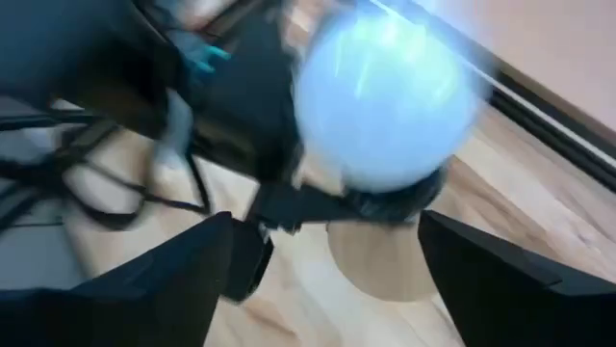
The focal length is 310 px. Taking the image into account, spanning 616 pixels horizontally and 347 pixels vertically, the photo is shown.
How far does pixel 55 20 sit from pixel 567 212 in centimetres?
58.0

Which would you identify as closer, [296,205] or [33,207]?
[296,205]

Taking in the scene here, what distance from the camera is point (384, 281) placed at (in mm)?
459

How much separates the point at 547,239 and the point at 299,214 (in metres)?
0.435

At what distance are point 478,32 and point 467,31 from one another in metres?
0.020

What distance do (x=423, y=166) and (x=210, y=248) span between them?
6.7cm

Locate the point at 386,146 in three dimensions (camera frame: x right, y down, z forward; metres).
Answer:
(0.024, -0.008, 0.096)

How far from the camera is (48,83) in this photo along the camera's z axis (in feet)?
0.407

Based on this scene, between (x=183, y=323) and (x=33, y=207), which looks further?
(x=33, y=207)

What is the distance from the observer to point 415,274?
0.462 metres

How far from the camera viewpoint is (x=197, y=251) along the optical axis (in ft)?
0.252

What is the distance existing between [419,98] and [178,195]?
59.8 centimetres

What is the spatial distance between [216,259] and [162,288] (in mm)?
28

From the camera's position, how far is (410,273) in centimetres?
46.3

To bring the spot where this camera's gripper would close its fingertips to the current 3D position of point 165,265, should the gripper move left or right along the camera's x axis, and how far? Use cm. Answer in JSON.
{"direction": "left", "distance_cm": 4.1}

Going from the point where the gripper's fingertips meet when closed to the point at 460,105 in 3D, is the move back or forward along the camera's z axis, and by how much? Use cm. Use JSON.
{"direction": "back", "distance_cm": 1.8}

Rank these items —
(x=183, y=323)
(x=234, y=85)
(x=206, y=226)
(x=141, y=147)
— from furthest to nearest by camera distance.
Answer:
(x=141, y=147) > (x=234, y=85) > (x=206, y=226) > (x=183, y=323)

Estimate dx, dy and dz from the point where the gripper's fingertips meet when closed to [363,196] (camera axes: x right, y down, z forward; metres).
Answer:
(0.022, -0.005, 0.070)

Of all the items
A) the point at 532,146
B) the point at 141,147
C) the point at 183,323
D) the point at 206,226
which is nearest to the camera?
the point at 183,323

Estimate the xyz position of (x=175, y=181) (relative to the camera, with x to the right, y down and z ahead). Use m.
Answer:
(-0.260, 0.017, 0.626)

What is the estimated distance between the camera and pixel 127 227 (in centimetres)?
61.6

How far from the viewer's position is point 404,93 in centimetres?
9.1

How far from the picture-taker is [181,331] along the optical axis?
0.230ft

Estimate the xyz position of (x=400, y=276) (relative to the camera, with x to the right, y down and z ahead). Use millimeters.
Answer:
(139, 151, 462)

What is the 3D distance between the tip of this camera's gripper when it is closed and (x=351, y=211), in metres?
0.082

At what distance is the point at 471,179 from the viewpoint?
49.0cm

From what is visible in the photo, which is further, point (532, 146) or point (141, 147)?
point (141, 147)
